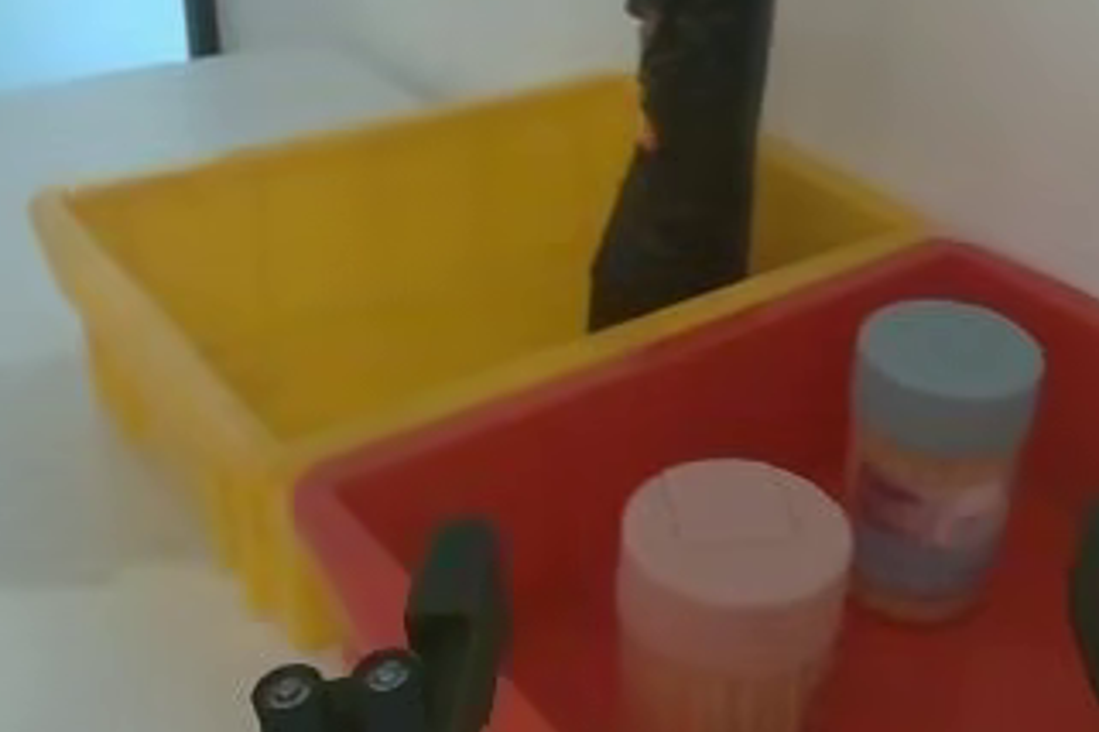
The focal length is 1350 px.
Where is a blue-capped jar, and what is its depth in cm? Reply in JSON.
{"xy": [950, 377], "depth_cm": 34.4}
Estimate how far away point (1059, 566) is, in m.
0.40
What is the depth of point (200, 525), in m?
0.39
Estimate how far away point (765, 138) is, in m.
0.51
